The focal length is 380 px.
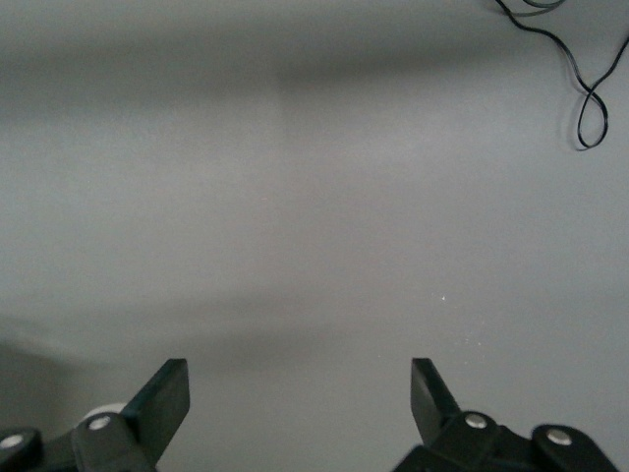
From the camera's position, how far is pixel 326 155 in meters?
0.521

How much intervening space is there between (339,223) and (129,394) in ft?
1.375

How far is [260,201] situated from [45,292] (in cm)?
35.8

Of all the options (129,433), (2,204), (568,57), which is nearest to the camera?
(129,433)

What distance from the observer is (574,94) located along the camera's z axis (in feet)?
1.630

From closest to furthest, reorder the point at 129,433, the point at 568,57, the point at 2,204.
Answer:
the point at 129,433, the point at 568,57, the point at 2,204

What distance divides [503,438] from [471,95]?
49.4 cm

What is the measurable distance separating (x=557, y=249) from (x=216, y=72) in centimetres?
52.9

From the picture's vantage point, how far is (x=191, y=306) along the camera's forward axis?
22.04 inches

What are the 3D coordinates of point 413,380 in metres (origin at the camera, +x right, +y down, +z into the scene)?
(0.037, 0.054, 0.144)

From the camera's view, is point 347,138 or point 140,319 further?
point 140,319

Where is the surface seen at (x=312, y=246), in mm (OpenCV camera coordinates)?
(-7, 12, 539)

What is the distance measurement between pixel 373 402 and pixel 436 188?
0.328 metres

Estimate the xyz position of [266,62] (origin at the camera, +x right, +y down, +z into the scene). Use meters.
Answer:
(-0.067, -0.235, 0.508)

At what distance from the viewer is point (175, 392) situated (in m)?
0.140

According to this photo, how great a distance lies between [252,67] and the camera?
50.9 cm

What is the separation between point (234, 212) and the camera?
53.8 centimetres

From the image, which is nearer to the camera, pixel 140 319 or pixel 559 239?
pixel 559 239

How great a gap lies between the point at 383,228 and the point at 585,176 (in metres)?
0.280

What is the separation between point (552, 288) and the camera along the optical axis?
533 mm

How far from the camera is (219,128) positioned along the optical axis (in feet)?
1.714

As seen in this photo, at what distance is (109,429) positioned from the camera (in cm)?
10.4
